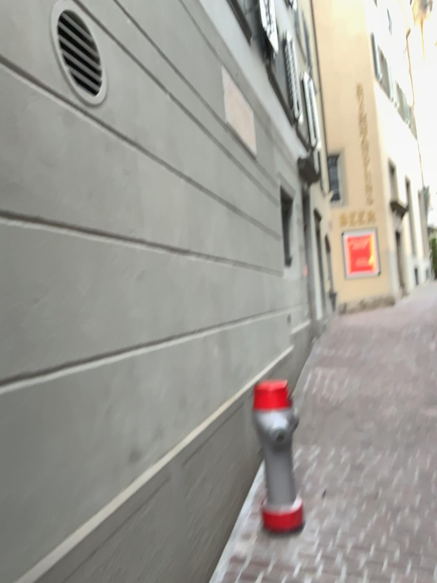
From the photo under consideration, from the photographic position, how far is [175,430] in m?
2.15

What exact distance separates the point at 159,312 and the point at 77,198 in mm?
698

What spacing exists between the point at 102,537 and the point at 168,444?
0.63 meters

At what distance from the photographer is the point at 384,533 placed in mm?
2551

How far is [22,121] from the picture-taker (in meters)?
1.35

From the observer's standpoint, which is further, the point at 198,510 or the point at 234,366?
the point at 234,366

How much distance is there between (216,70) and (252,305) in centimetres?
180

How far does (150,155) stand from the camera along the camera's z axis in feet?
7.28

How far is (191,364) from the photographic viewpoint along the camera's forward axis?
2.46 m

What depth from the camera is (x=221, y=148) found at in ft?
11.7

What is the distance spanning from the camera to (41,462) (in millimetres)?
1252

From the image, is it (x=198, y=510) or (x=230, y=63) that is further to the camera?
(x=230, y=63)

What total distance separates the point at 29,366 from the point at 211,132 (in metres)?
2.48

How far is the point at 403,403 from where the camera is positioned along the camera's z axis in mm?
4707

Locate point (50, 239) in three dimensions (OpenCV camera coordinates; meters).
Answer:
(-0.49, -0.15, 1.41)

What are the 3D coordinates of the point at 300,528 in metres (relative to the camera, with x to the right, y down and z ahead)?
(0.43, 1.28, 2.63)

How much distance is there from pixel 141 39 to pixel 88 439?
1.78 metres

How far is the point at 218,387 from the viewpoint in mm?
2869

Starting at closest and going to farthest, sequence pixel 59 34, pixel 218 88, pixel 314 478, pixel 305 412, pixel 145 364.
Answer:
pixel 59 34
pixel 145 364
pixel 314 478
pixel 218 88
pixel 305 412

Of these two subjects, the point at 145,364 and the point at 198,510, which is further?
the point at 198,510

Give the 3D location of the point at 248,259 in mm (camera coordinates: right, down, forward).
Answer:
(232, -244, 3977)

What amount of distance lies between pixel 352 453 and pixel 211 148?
7.89 feet

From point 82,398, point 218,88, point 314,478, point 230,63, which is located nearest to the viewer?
point 82,398
